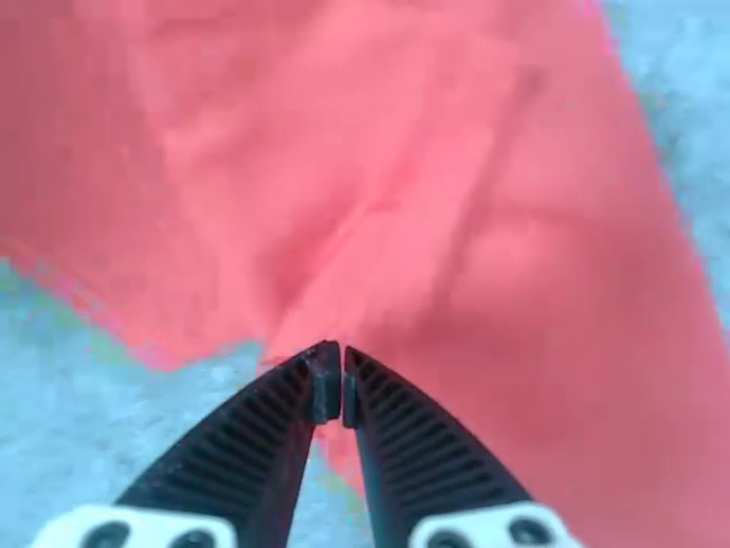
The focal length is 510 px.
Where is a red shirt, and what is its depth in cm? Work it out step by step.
Pixel: (456, 171)
Edge pixels: (29, 273), (702, 273)
Apparent size = 702 - 29 = 673 px
True size: about 22.4 cm
Depth = focal length * true size / apparent size = 510 * 22.4 / 673 = 17.0 cm
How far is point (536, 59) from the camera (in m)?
0.148
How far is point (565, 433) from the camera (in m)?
0.189
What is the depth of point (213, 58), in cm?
14.4
